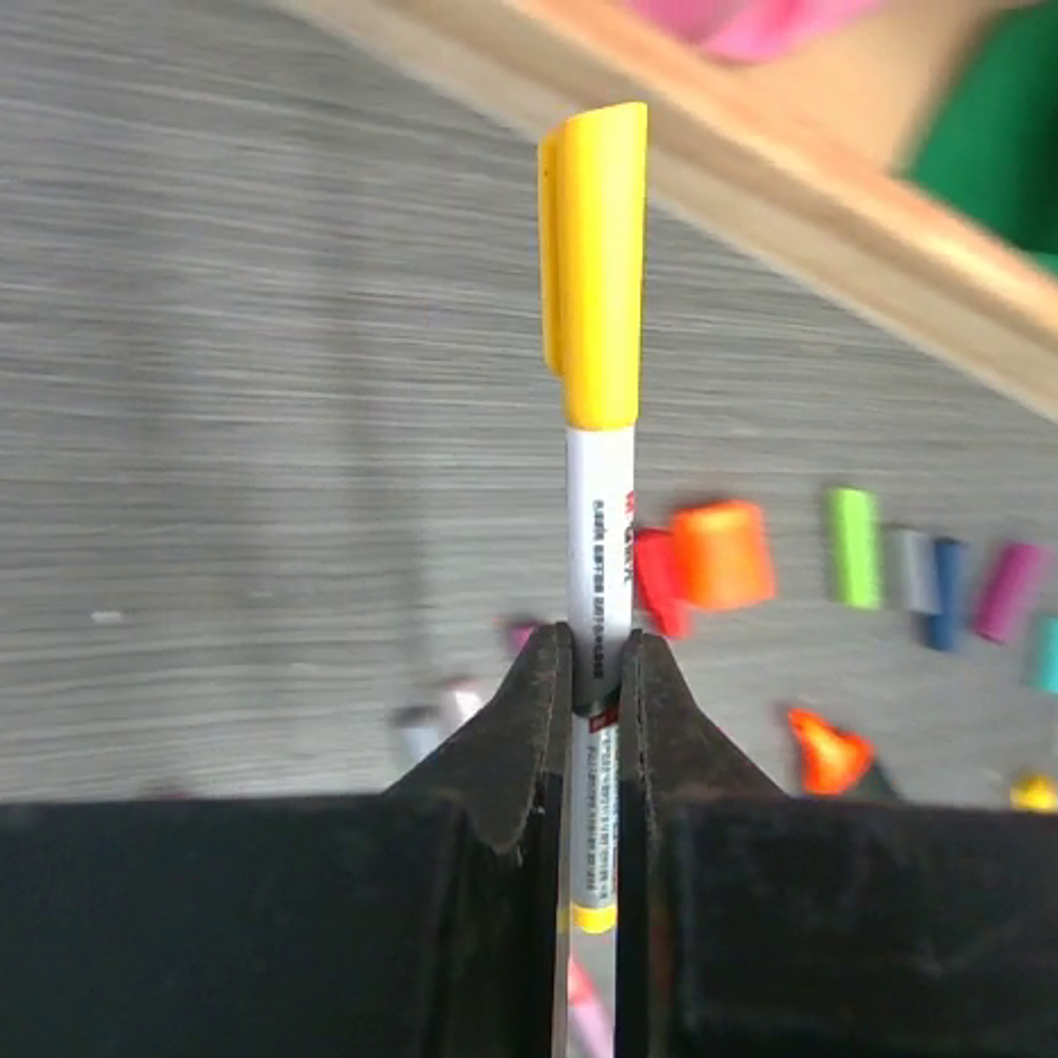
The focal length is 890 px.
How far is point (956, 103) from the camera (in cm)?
31.8
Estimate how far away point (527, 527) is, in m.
0.267
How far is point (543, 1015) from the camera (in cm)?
7.3
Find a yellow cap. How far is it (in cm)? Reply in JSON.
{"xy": [593, 153], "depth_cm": 10.6}
